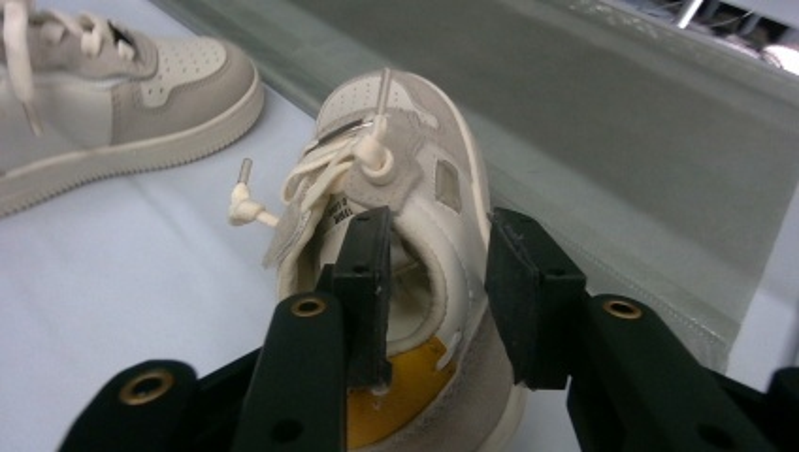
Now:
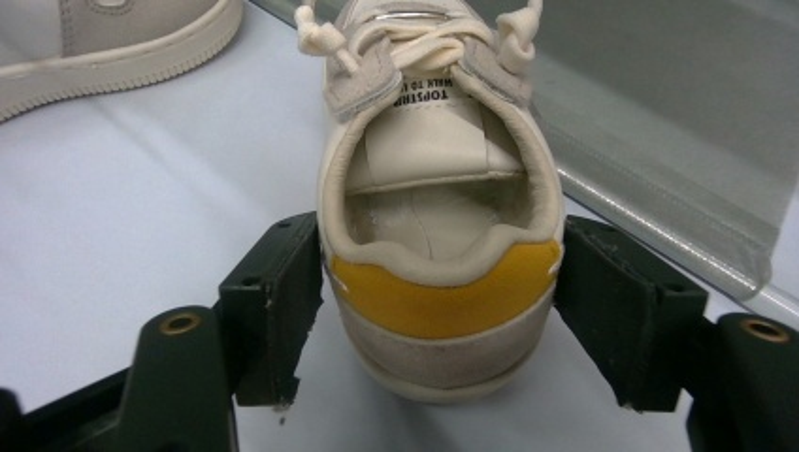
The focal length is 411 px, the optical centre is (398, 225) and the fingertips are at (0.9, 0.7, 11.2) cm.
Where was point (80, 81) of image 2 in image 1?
[121, 164]
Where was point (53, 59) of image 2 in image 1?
[102, 147]
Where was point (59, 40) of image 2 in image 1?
[109, 134]
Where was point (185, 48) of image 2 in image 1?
[212, 135]
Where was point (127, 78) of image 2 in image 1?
[160, 159]
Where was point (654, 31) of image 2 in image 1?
[637, 124]
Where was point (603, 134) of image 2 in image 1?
[578, 224]
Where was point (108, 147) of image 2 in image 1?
[138, 220]
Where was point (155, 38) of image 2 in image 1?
[187, 128]
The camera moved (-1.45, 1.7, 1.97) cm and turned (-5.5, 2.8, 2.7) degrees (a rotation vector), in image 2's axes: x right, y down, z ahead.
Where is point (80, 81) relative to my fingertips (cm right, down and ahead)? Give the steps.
Match in image 1: (121, 164)
Lens distortion: small
Corrected for the turn = (121, 164) rotated by (5.5, -2.8, -2.7) degrees = (82, 134)
Shift in y = 134 − 81 = 53 px
Pixels from centre = 134 − 225 = -91 px
Depth = (focal length × move down − pixels from centre × move ahead) ÷ shift = (411 × 1.7 − (-91) × 1.97) ÷ 53 = (698.7 − (-179.27)) ÷ 53 = 877.97 ÷ 53 = 16.6 cm
Right of the camera ≈ -13.0 cm
Down from the camera ≈ -5.9 cm
Offset = (right, down, depth) − fingertips = (-13.0, -5.9, 16.6) − (0.9, 0.7, 11.2) = (-13.9, -6.6, 5.4) cm
Between the fingers? no
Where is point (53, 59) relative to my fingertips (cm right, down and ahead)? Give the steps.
Match in image 1: (102, 147)
Lens distortion: small
Corrected for the turn = (102, 147) rotated by (5.5, -2.8, -2.7) degrees = (59, 117)
Shift in y = 117 − 59 = 58 px
Pixels from centre = 117 − 225 = -108 px
Depth = (focal length × move down − pixels from centre × move ahead) ÷ shift = (411 × 1.7 − (-108) × 1.97) ÷ 58 = (698.7 − (-212.76)) ÷ 58 = 911.46 ÷ 58 = 15.7 cm
Right of the camera = (x − centre x) × depth ÷ focal length = (53 − 398) × 15.7 ÷ 411 = -13.2 cm
Down from the camera = (y − centre y) × depth ÷ focal length = (59 − 225) × 15.7 ÷ 411 = -6.3 cm
Offset = (right, down, depth) − fingertips = (-13.2, -6.3, 15.7) − (0.9, 0.7, 11.2) = (-14.1, -7.0, 4.5) cm
Between the fingers? no
